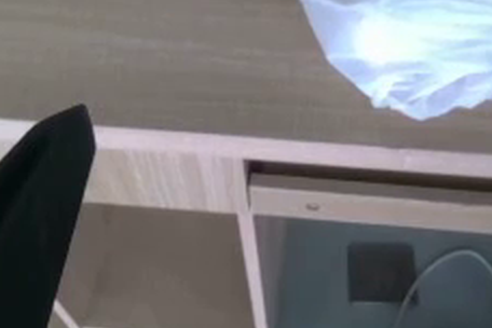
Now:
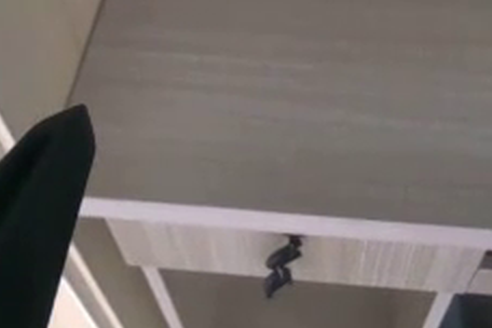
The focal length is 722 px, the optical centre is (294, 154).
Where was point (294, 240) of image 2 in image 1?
hidden
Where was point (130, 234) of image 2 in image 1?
out of view
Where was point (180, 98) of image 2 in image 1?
out of view
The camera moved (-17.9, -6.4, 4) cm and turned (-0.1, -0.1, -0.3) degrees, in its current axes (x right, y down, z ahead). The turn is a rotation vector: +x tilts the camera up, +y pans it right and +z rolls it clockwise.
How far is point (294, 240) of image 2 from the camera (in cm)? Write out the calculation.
Same point in image 1: hidden, so can't triangulate
Estimated depth: about 51.2 cm
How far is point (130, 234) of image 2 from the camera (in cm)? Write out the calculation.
Same point in image 1: out of view, so can't triangulate
Estimated depth: about 55.8 cm
